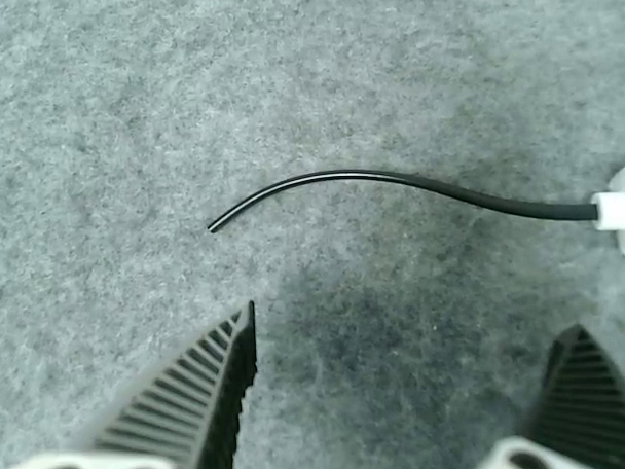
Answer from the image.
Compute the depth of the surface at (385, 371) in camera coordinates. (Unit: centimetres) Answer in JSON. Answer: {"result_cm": 14.2}
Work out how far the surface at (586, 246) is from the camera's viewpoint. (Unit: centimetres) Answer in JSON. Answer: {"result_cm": 14.7}
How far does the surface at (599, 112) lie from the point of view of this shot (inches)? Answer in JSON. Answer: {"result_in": 6.2}
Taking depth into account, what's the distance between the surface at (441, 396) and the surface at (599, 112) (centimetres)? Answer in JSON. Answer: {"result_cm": 10.8}
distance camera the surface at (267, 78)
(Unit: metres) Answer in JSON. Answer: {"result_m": 0.176}
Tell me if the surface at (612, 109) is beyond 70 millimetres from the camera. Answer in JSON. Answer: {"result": true}
